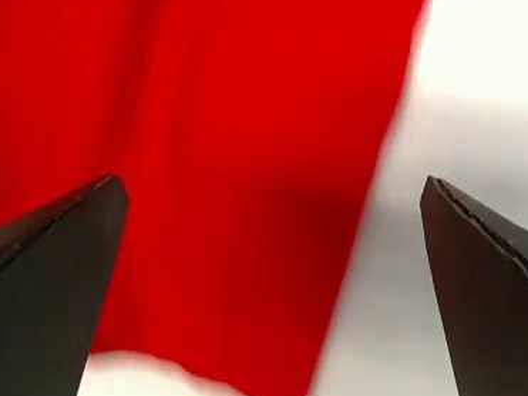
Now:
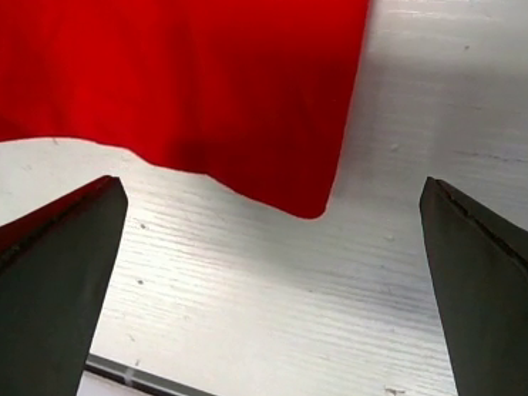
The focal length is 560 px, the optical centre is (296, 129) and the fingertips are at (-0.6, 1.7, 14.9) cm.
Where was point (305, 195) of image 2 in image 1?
[290, 384]
